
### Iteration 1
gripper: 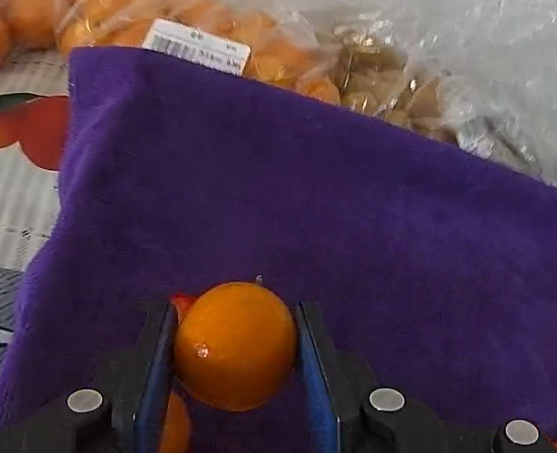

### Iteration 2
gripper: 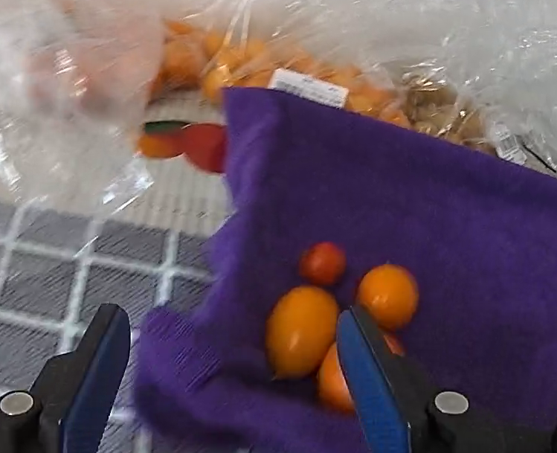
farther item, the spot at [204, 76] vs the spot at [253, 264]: The spot at [204, 76]
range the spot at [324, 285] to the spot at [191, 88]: 20.2 centimetres
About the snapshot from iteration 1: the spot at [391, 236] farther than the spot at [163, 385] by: 13.4 centimetres
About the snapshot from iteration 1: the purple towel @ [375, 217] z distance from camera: 22.8 centimetres
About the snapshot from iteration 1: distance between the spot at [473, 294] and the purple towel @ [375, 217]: 6.6 centimetres
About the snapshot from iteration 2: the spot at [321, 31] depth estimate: 33.7 centimetres
